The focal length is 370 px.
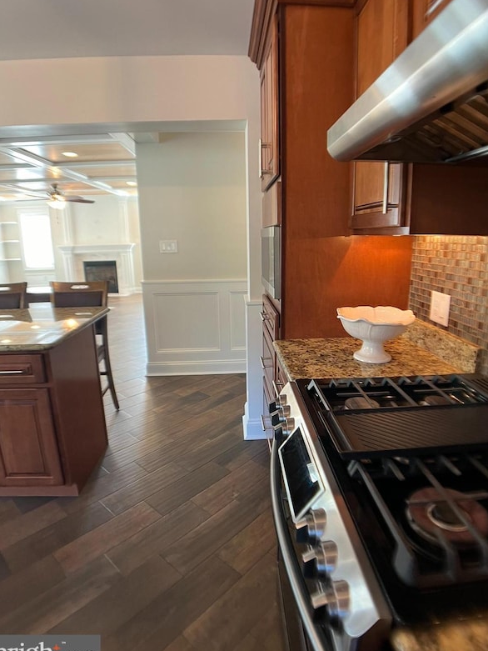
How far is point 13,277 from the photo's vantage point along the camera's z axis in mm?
9244

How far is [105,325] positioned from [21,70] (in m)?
1.65

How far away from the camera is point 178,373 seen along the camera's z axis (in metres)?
3.82

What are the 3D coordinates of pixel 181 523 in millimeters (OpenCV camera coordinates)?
(-306, 980, 1864)

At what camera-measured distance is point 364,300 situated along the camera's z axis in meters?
1.63

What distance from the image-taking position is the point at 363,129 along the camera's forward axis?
756 millimetres

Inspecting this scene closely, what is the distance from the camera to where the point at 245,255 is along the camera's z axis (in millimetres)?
3683

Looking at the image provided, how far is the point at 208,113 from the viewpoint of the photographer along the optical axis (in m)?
2.23

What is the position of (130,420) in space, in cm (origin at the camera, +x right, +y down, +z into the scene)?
(-88, 74, 291)

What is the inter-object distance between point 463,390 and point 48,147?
4.32 metres

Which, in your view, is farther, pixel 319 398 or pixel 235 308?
pixel 235 308

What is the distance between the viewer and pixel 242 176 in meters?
3.54

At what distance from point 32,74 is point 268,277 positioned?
188cm

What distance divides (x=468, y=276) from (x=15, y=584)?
2.12 metres

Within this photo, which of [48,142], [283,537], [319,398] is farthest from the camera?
[48,142]

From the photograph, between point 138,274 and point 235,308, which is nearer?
point 235,308

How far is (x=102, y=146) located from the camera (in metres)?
3.95

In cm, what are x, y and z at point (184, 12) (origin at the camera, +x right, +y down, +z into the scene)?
(-28, -147, 171)

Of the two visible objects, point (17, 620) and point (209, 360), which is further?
point (209, 360)

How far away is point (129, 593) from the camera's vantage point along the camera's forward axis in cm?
152

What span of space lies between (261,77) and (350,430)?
6.75ft

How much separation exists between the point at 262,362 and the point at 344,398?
1225 mm

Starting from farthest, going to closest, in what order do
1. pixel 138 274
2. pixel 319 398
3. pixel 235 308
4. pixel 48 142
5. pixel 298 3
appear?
pixel 138 274 → pixel 235 308 → pixel 48 142 → pixel 298 3 → pixel 319 398
